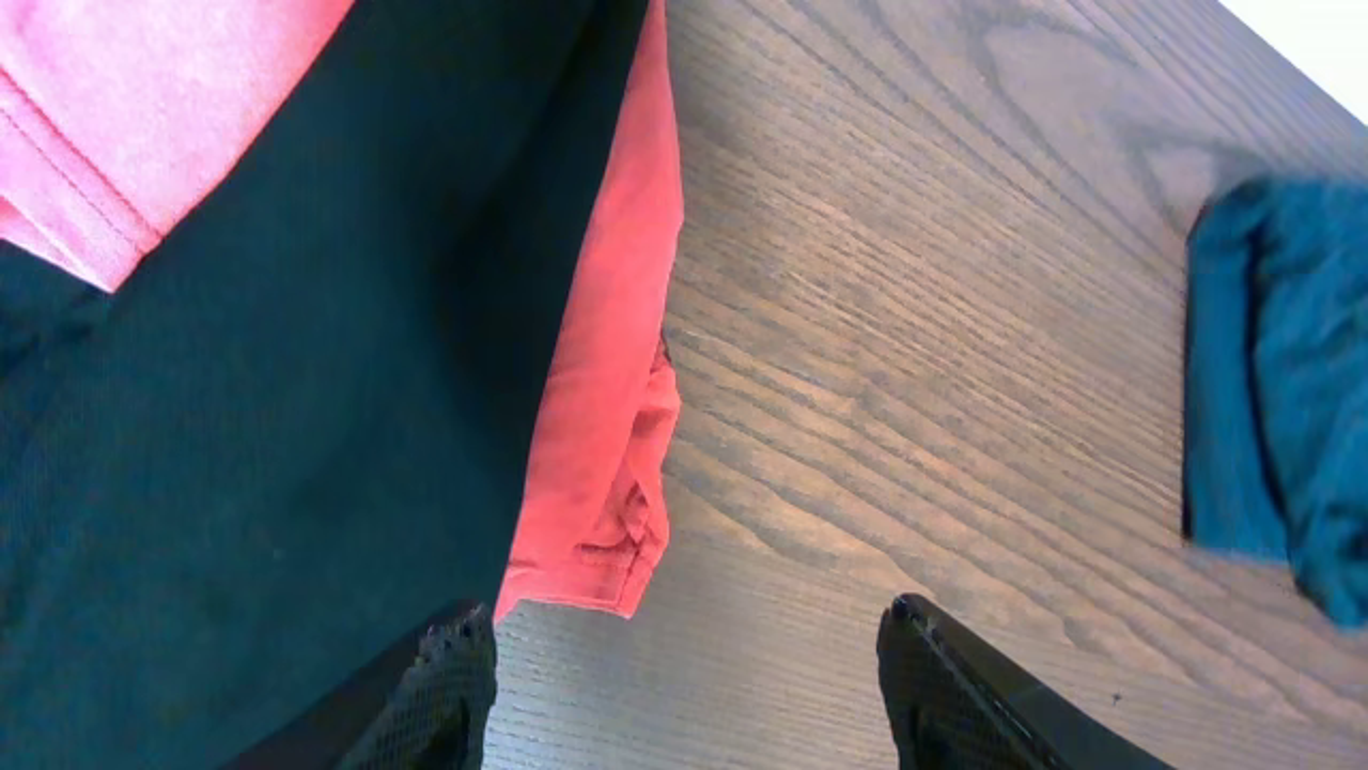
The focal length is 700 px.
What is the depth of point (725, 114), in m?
0.270
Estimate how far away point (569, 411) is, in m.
0.231
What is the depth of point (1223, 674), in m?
0.372
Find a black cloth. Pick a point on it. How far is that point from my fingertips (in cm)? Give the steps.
Where the fingertips would meet: pixel (682, 632), depth ≈ 9.5 cm
Black cloth: pixel (1275, 458), depth ≈ 37.0 cm
Forward = object depth - fingertip depth = 37.0 - 9.5 = 27.5 cm
Right of the fingertips ≈ 31.6 cm
Down from the fingertips ≈ 0.5 cm
Total distance = √(forward² + right² + down²) = √(27.5² + 31.6² + 0.5²) = 41.9 cm
